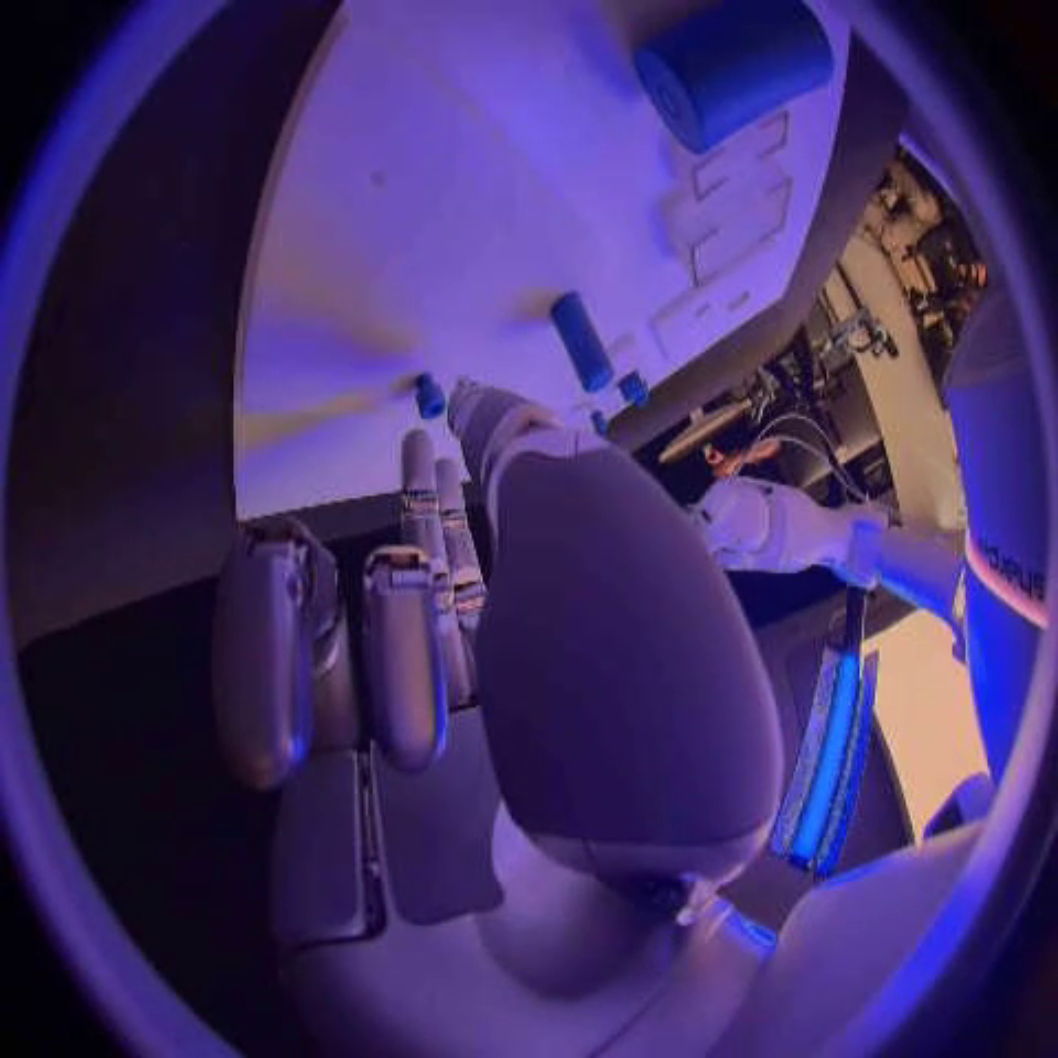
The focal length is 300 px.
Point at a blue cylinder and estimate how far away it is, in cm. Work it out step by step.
Pixel: (589, 358)
Opposite edges: (562, 298), (602, 387)
Size in pixels = √((602 − 562)² + (387 − 298)²) = 98 px
True size ≈ 4.2 cm
Distance = focal length × true size / size in pixels = 300 × 4.2 / 98 = 12.9 cm
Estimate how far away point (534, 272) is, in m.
0.11
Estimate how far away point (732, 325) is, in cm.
24.9
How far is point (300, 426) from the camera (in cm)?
12.2
